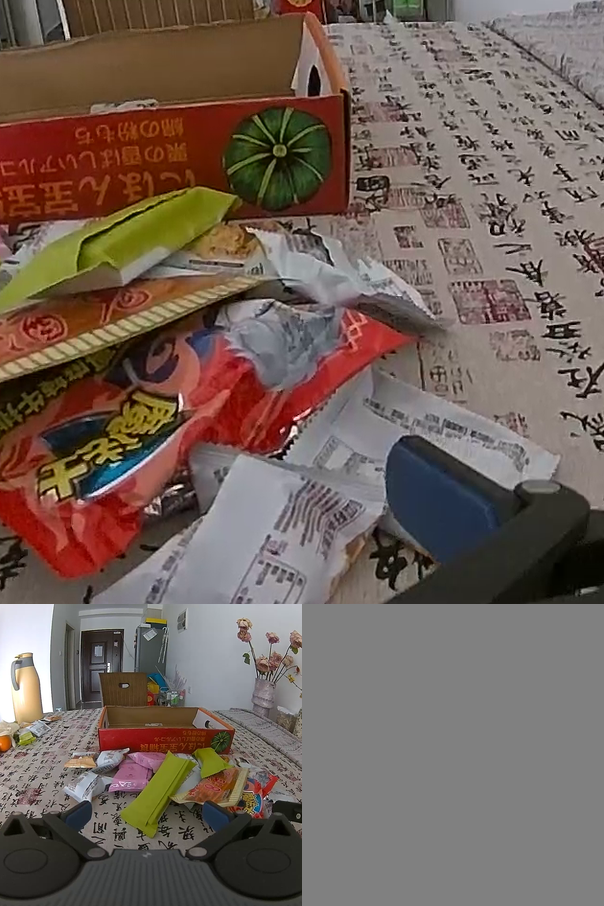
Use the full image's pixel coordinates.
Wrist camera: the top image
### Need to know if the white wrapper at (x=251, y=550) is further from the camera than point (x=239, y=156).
No

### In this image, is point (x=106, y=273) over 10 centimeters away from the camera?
Yes

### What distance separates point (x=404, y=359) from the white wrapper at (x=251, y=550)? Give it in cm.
~12.9 centimeters

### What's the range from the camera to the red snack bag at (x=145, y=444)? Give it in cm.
~20.7 centimeters

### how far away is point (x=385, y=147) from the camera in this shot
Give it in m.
~0.482 meters

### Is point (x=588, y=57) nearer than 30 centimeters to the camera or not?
No

